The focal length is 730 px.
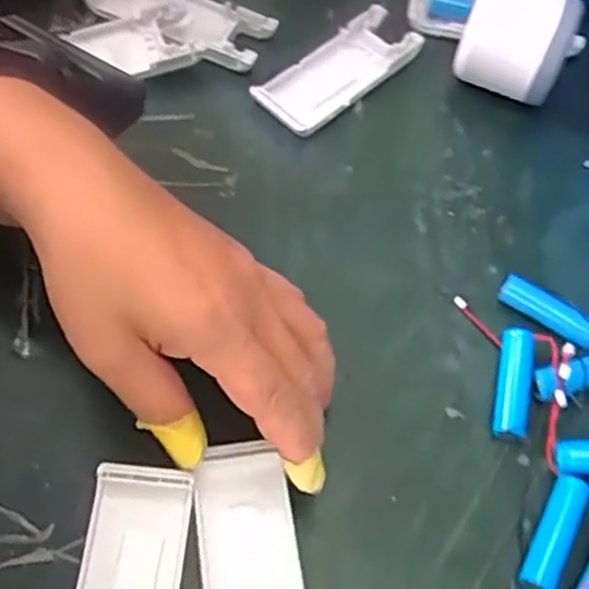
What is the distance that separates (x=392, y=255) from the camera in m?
0.374

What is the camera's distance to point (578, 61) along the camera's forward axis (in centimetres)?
43.8

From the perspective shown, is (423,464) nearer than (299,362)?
No

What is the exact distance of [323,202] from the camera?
38.7 centimetres

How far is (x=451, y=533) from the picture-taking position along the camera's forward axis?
1.015ft

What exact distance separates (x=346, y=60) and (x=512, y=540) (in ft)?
0.901

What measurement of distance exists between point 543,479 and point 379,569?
0.087 metres

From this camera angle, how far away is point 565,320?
34.6cm

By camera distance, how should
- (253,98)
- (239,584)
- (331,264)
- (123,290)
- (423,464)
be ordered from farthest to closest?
(253,98), (331,264), (423,464), (239,584), (123,290)

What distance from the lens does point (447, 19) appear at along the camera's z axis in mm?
448

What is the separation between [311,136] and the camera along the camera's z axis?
0.405 metres

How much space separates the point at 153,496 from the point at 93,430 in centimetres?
7.6

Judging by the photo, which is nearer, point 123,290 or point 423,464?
point 123,290

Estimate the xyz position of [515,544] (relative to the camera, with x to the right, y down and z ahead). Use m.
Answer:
(0.095, 0.108, 0.310)

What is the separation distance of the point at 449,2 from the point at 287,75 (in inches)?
4.81

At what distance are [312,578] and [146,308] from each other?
13.3 centimetres

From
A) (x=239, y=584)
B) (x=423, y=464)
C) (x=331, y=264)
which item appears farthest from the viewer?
(x=331, y=264)

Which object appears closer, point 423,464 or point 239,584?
point 239,584

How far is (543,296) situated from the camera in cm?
35.2

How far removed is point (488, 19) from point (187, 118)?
173 millimetres

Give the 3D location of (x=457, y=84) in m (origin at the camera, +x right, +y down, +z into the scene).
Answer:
(0.097, -0.123, 0.430)

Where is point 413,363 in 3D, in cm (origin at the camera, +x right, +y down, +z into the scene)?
(5.8, 3.3, 34.8)

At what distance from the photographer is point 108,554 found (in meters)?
0.294
